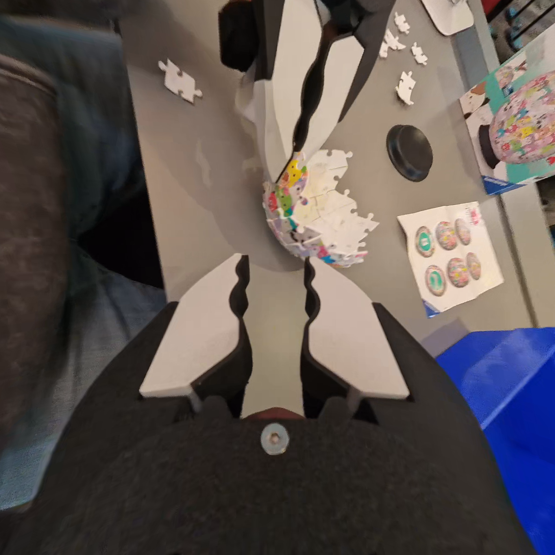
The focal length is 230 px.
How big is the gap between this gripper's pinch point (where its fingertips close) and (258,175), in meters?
0.146

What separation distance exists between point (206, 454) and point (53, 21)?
47.3cm

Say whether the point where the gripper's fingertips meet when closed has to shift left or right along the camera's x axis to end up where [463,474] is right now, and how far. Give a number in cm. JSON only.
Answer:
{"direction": "right", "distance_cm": 3.9}

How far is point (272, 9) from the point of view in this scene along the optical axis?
0.109 meters

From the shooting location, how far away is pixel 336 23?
0.455 ft

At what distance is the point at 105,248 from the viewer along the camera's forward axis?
32.6cm

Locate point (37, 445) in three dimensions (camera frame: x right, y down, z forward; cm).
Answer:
(-21.4, 15.0, 20.8)

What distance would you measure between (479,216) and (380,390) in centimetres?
49.4

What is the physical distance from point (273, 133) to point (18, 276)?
238 mm

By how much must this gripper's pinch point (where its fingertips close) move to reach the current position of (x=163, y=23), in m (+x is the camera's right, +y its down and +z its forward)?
(-0.114, -0.243, 0.090)

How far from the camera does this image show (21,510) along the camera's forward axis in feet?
0.844

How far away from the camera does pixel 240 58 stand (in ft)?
0.441

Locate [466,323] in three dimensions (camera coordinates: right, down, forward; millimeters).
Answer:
(284, 68, 350)

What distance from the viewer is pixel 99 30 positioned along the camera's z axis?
0.294m

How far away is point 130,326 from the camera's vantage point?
269 millimetres

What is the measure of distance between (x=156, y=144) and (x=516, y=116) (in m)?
0.538

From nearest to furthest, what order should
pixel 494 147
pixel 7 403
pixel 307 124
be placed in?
pixel 307 124 < pixel 7 403 < pixel 494 147

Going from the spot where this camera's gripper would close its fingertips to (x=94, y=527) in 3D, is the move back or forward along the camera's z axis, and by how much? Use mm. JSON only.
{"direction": "back", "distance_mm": 105}

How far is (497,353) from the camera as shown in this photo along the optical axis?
0.262m

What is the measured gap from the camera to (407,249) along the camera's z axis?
1.059 feet

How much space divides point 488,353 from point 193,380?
0.346 metres

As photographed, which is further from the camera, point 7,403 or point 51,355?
point 51,355

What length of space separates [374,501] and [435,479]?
13mm

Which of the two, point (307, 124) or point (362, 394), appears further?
point (307, 124)

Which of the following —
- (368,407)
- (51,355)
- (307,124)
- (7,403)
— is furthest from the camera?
(51,355)

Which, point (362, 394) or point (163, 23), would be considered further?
point (163, 23)

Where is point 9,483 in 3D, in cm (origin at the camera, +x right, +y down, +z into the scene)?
(-23.6, 18.1, 20.5)
